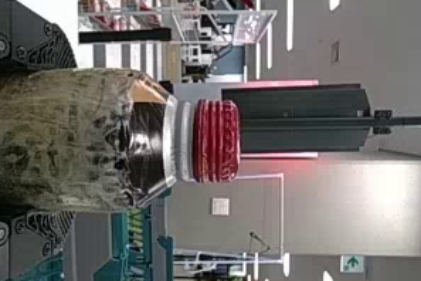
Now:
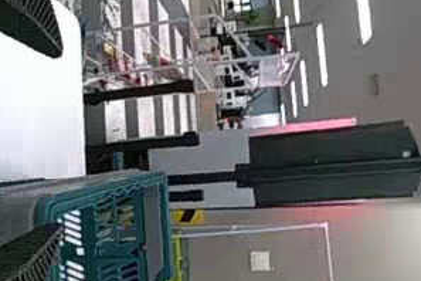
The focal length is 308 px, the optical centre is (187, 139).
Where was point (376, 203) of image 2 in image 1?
[326, 158]
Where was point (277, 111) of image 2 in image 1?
[239, 72]
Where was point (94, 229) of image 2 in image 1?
hidden
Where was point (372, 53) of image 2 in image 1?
[338, 19]
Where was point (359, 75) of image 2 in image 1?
[322, 41]
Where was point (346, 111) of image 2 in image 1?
[307, 75]
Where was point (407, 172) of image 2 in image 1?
[358, 129]
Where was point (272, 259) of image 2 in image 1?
[231, 205]
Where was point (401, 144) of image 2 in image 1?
[357, 103]
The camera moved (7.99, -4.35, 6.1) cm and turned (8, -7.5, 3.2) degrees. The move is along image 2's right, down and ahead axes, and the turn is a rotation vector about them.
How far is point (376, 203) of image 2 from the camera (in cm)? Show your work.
Same point in image 1: (326, 158)
Lens distortion: small
Without the rotation = (326, 158) rotated by (-8, 7.5, -3.2) degrees = (383, 195)
Parallax in y = 195 - 203 = -8 px, too small to triangulate
Depth ≈ 201.6 cm
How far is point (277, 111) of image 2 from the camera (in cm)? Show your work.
Same point in image 1: (239, 72)
Lens distortion: small
Without the rotation = (239, 72) rotated by (-8, 7.5, -3.2) degrees = (277, 111)
Parallax in x = 277 - 277 = 0 px, too small to triangulate
Depth ≈ 848.1 cm
